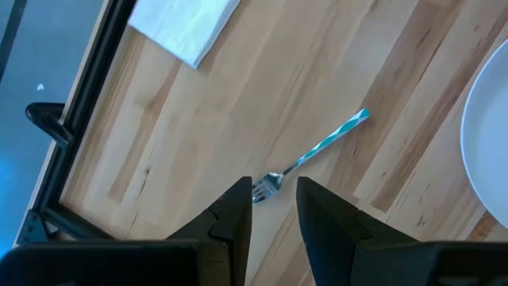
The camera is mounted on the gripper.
### To centre the plate @ (484,128) in the photo, should the camera be panned left or right?
right

### Panning which way, left or right, would be a mistake if you want the plate @ (484,128) centred in the shot?
left

